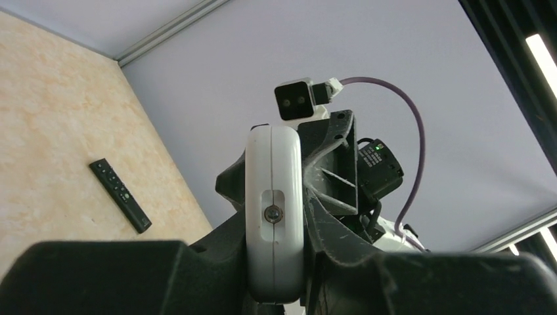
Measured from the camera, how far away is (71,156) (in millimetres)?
463

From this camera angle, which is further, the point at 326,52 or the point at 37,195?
the point at 326,52

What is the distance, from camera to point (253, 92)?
845 millimetres

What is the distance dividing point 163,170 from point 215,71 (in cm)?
33.5

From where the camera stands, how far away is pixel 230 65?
84.6 cm

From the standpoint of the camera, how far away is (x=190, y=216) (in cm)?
72.8

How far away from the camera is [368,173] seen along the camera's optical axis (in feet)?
1.079

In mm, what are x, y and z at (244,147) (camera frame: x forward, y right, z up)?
(858, -118, 31)

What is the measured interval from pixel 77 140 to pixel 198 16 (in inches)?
20.58

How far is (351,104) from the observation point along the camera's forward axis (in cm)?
83.1

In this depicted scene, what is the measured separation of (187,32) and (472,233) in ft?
3.415

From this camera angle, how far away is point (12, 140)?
1.258ft

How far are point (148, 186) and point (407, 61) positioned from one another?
0.766m

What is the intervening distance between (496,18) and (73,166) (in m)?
2.723

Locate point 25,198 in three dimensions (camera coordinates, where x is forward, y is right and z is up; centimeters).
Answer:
(35.7, -32.8, -5.2)

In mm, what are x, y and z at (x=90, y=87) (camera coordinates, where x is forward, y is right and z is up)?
(617, -422, 154)

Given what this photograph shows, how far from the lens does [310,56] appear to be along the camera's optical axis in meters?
0.831

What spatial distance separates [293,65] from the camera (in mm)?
836

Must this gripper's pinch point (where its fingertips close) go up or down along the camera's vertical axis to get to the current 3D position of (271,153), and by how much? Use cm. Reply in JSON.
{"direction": "up", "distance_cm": 2.1}

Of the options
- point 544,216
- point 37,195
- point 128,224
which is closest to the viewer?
point 37,195

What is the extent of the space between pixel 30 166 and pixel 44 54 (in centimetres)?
27.9

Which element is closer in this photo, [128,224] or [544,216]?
[128,224]

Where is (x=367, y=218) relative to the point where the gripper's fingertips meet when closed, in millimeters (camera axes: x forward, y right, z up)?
(225, 111, -62)

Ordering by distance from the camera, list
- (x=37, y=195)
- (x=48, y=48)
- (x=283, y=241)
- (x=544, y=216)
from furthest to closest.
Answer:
(x=544, y=216) → (x=48, y=48) → (x=37, y=195) → (x=283, y=241)

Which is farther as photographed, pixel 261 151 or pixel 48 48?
pixel 48 48

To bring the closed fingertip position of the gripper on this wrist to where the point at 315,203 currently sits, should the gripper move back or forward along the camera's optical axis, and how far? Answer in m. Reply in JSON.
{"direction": "back", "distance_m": 0.021}

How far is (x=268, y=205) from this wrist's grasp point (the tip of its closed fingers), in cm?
6.4
